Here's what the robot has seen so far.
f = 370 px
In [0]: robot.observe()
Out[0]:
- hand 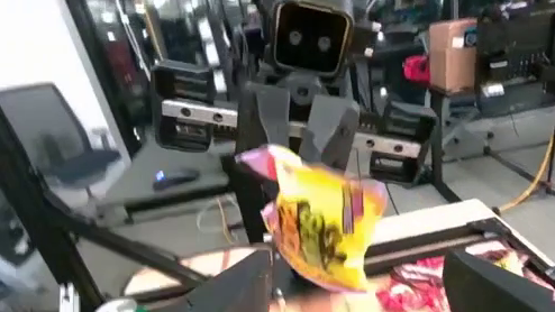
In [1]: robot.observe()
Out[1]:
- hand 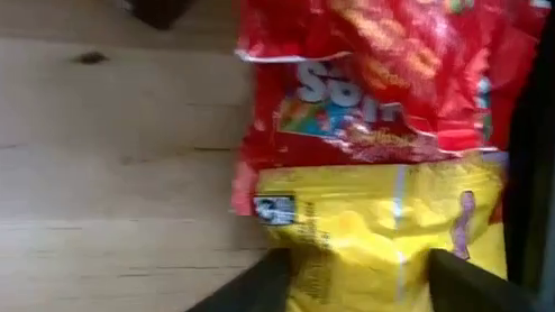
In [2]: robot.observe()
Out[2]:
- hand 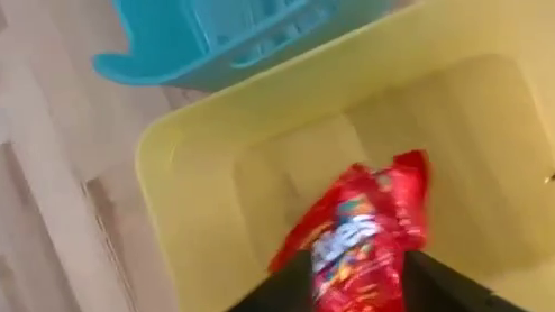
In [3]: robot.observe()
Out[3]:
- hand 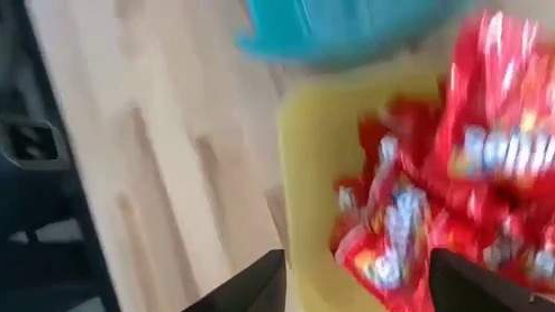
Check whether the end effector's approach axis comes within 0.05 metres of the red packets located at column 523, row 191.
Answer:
No
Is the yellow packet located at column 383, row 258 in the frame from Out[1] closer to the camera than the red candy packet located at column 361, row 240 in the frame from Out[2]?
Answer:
Yes
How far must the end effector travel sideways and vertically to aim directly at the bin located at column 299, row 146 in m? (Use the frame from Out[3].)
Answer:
left 0.030 / up 0.004
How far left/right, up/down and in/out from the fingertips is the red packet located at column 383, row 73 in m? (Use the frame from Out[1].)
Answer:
right 0.002 / up 0.054 / back 0.012
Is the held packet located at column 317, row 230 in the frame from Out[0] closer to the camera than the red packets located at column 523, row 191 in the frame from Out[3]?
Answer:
Yes
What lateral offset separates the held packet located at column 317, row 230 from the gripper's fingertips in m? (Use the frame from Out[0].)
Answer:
left 0.015
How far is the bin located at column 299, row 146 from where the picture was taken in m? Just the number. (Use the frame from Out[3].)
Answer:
0.246
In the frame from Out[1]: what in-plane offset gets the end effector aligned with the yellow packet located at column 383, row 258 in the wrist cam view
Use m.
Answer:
right 0.004 / up 0.007
